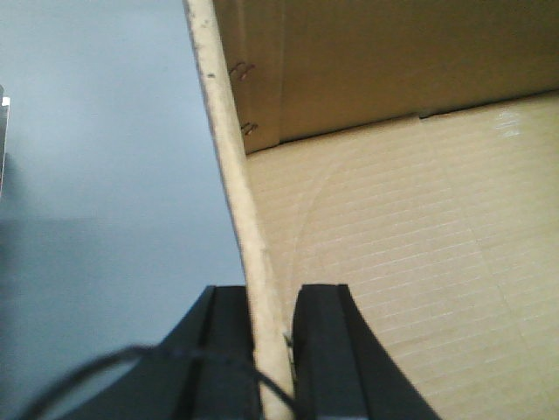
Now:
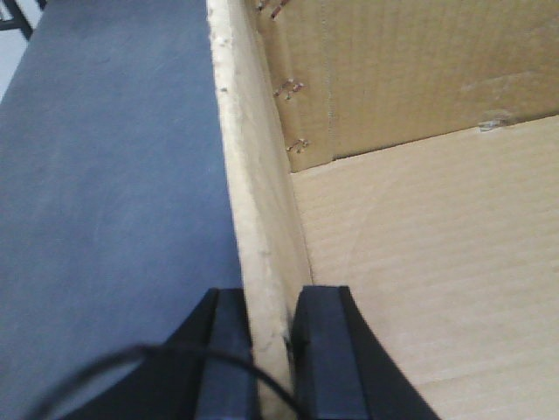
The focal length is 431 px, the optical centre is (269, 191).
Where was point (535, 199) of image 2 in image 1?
[465, 182]
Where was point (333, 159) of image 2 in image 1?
[280, 143]
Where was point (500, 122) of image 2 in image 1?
[436, 110]
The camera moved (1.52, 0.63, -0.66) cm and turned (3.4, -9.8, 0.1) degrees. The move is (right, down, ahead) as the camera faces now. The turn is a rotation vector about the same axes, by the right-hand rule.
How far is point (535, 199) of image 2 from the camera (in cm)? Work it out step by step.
Match in image 1: (465, 182)
Lens distortion: small
Without the rotation = (465, 182) rotated by (-3.4, 9.8, -0.1) degrees = (563, 208)
Disparity in x = 563 - 535 = 28 px
Pixels from centre = 563 - 269 = 294 px
Depth = (focal length · move right - pixels from centre · move ahead) / disparity = (431 · 1.52 - 294 · (-0.66)) / 28 = (655.12 - (-194.04)) / 28 = 849.16 / 28 = 30.3 cm
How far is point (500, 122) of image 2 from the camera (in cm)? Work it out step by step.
Match in image 1: (436, 110)
Lens distortion: small
Without the rotation = (436, 110) rotated by (-3.4, 9.8, -0.1) degrees = (525, 130)
Disparity in x = 525 - 500 = 25 px
Pixels from centre = 525 - 269 = 256 px
Depth = (focal length · move right - pixels from centre · move ahead) / disparity = (431 · 1.52 - 256 · (-0.66)) / 25 = (655.12 - (-168.96)) / 25 = 824.08 / 25 = 33.0 cm
